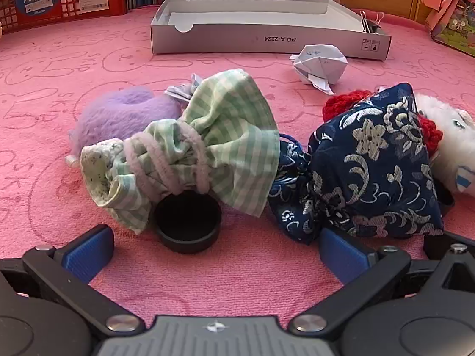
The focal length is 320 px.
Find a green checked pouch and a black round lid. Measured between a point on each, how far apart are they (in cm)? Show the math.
Green checked pouch: at (191, 160), depth ~ 14.9 cm
Black round lid: at (187, 226), depth ~ 15.4 cm
Difference in the image plane ~ 3.3 cm
Depth difference = 15.4 - 14.9 = 0.5 cm
Straight-line distance = sqrt(difference in the image plane**2 + depth difference**2) = sqrt(3.3**2 + 0.5**2) = 3.3 cm
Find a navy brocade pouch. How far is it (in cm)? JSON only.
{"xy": [365, 164], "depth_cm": 13.9}
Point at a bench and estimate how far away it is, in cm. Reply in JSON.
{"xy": [5, 126], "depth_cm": 23.9}
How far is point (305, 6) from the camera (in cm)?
52.3
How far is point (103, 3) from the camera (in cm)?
53.4
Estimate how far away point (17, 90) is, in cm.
29.6
